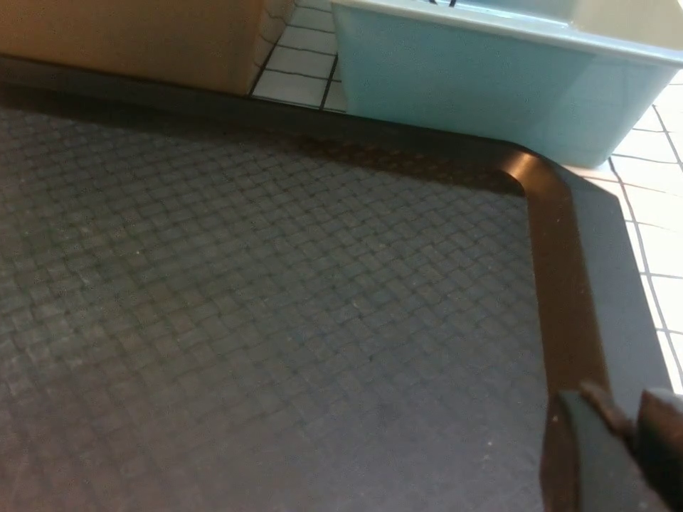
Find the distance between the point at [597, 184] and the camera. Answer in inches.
About 13.3 inches from the camera.
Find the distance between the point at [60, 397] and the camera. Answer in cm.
23.3 centimeters.
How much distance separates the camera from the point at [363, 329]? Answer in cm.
The camera is 27.0 centimeters from the point at [363, 329].
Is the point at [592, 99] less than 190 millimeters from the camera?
Nope.
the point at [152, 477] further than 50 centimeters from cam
Nope.
